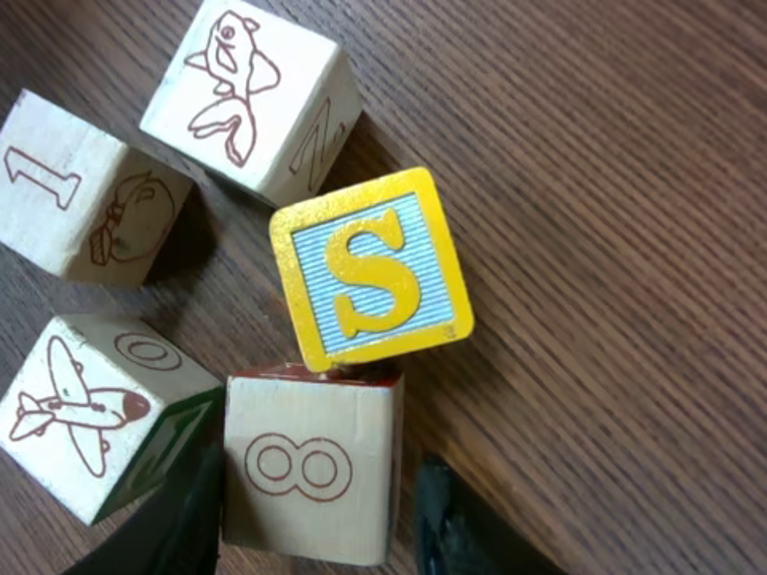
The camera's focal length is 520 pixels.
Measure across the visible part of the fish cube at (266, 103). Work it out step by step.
Actual size ≈ 3.9 cm
Edge pixels: (177, 54), (342, 145)
Size in the image = √((342 - 177)² + (145 - 54)²) = 188 px
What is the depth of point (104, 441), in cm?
9.8
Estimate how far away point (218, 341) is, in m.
0.126
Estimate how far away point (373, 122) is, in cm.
12.1
